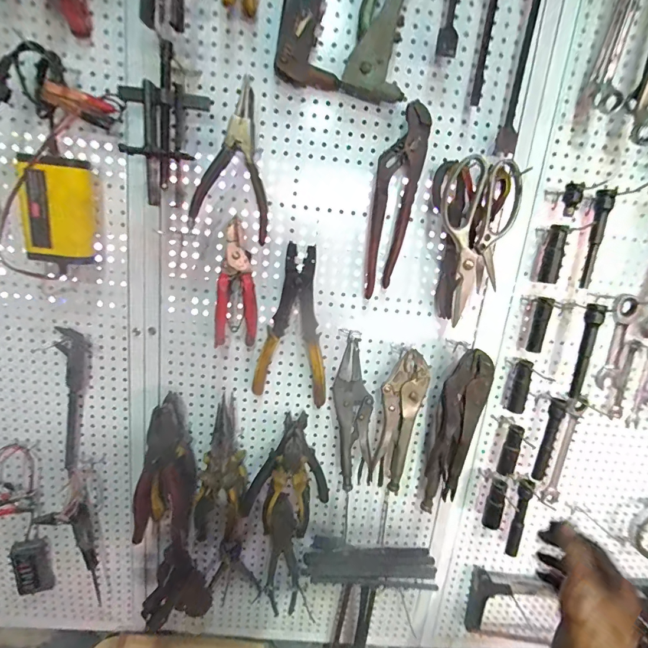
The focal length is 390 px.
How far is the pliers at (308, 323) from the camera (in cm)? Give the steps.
Edge pixels: (290, 241), (261, 394)
Actual size across the view: about 21.9 cm
Size in pixels = sqrt((290 - 261)^2 + (394 - 241)^2) = 156 px
Distance = focal length * actual size / size in pixels = 390 * 21.9 / 156 = 54.8 cm
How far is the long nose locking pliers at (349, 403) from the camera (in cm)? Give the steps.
Edge pixels: (352, 333), (345, 491)
Actual size across the view: about 21.3 cm
Size in pixels = sqrt((352 - 345)^2 + (491 - 333)^2) = 158 px
Distance = focal length * actual size / size in pixels = 390 * 21.3 / 158 = 52.6 cm
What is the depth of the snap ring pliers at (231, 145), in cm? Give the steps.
Edge pixels: (246, 77), (263, 244)
Actual size across the view: about 19.5 cm
Size in pixels = sqrt((263 - 246)^2 + (244 - 77)^2) = 168 px
Distance = focal length * actual size / size in pixels = 390 * 19.5 / 168 = 45.3 cm
